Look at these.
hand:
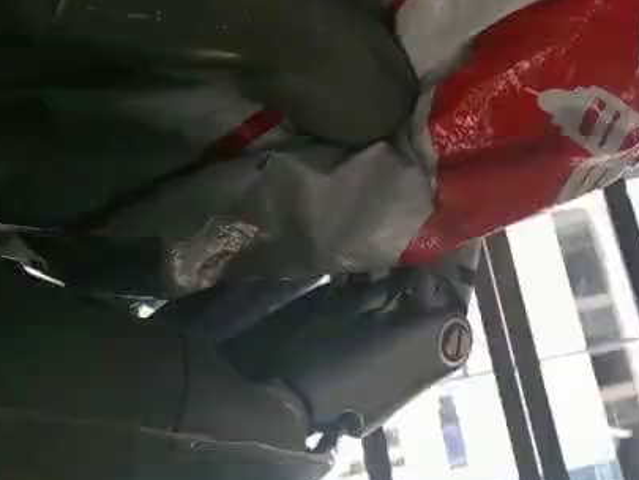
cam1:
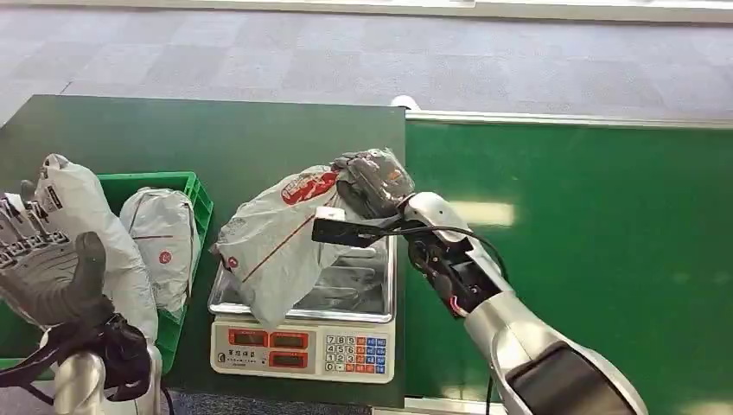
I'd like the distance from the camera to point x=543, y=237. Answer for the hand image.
2.94 m.
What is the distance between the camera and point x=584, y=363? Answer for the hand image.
2.82 m.
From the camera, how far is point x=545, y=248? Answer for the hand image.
2.93 m.
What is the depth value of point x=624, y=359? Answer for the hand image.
2.80 m.
